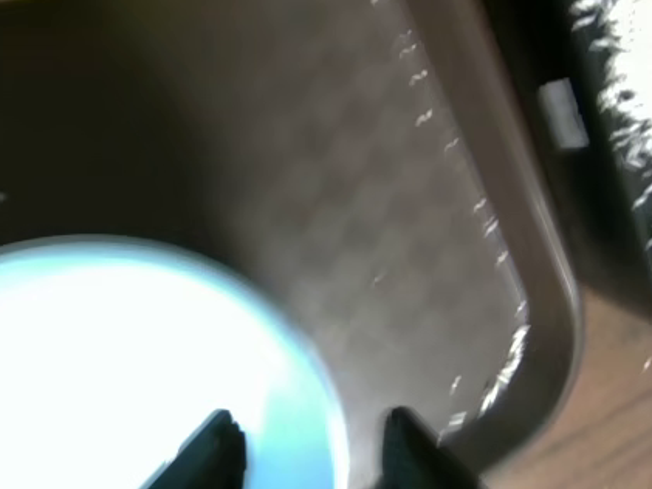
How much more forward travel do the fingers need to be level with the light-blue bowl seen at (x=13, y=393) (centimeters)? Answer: 3.5
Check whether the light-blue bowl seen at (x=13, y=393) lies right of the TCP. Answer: No
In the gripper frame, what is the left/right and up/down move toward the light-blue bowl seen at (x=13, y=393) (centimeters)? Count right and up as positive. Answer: (-7.9, -2.1)
